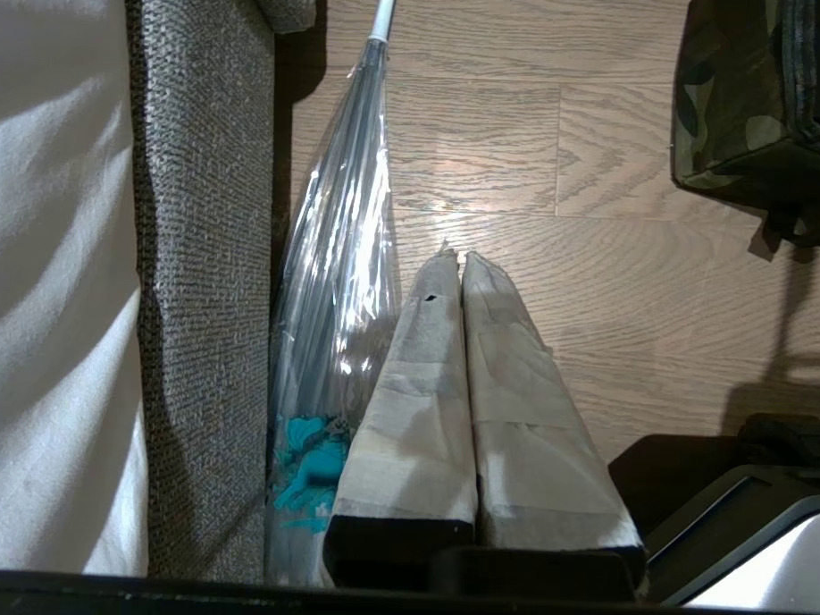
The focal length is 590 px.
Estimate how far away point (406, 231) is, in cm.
59.1
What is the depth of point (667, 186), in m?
0.578
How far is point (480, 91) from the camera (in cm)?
58.2
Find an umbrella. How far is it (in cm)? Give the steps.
Location: (337, 300)
Edge pixels: (284, 267), (398, 291)
Apparent size = sqrt((398 - 284)^2 + (291 - 267)^2) = 116 px
Real size: about 11.0 cm
Depth = focal length * real size / apparent size = 590 * 11.0 / 116 = 55.9 cm
